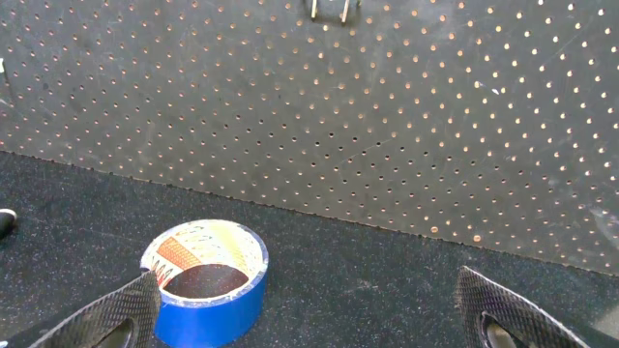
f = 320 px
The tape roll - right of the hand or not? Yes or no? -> no
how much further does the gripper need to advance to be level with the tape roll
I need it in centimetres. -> roughly 6.7 cm
